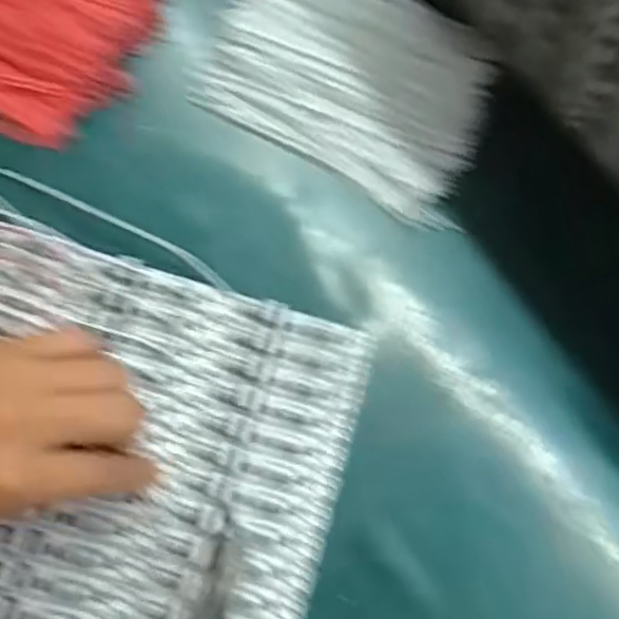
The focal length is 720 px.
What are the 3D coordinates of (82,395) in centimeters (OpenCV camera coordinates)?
(-9.1, 3.6, 29.7)

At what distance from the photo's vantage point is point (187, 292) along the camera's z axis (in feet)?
1.241

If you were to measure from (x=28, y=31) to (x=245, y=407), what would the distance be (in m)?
0.240

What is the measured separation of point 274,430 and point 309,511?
1.71 inches

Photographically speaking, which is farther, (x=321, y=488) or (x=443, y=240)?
(x=443, y=240)

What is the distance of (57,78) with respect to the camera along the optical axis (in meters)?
0.410

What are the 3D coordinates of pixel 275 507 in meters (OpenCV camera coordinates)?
(-0.016, 0.098, 0.348)

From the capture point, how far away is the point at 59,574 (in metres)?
0.332

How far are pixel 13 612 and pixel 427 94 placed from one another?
33.8 centimetres

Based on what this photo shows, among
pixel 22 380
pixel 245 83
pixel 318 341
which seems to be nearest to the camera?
pixel 22 380

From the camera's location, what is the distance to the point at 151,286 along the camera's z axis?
376 mm

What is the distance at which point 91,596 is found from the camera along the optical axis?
0.331 metres

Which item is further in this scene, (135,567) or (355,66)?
(355,66)

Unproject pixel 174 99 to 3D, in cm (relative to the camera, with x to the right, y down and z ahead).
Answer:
(-7.4, -11.4, 41.4)

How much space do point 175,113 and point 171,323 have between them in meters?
0.121

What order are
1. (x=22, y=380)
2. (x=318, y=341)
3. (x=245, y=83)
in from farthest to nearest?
(x=245, y=83)
(x=318, y=341)
(x=22, y=380)

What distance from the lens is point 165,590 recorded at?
33.0 centimetres

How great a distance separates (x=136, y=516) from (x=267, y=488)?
63 mm

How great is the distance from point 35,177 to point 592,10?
29.2 centimetres

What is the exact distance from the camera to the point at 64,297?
14.62 inches

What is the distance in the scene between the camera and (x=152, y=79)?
1.363 ft

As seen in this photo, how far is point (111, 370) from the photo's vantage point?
31.2 cm

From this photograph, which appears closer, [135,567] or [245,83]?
[135,567]
